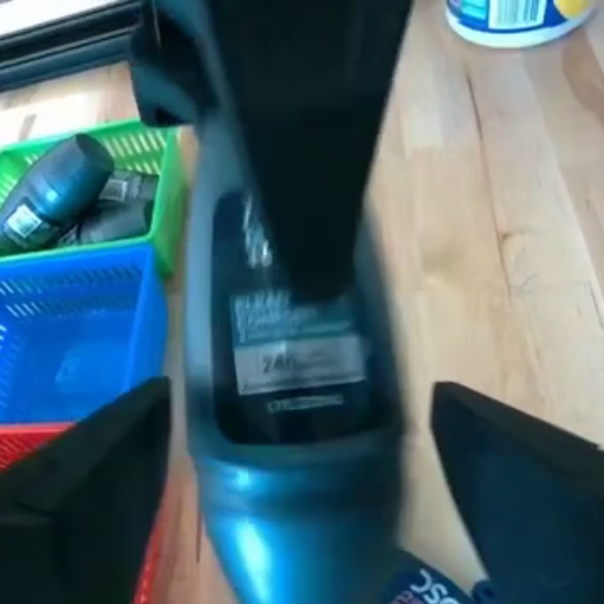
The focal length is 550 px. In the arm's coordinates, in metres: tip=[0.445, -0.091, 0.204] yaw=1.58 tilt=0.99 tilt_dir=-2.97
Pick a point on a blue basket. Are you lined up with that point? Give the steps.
Blue basket: pixel (44, 341)
Spot straight below the gripper: (370, 576)
Error right in the image ≈ -0.212 m
Error up in the image ≈ 0.159 m
Image right, in the arm's axes = (cos(yaw), sin(yaw)) = (cos(1.58), sin(1.58)) = (-0.009, 1.000)
Image up, in the arm's axes = (-sin(yaw), cos(yaw)) = (-1.000, -0.009)
Move = error right · image right + error up · image up = -0.212 · (-0.009, 1.000) + 0.159 · (-1.000, -0.009) = (-0.157, -0.213) m
Target = tip + move = (0.445, -0.091) + (-0.157, -0.213) = (0.288, -0.304) m
Distance to move = √((-0.157)² + (-0.213)²) = 0.265 m
Lined up (within 0.02 m)? 0.265 ≥ 0.02, so no
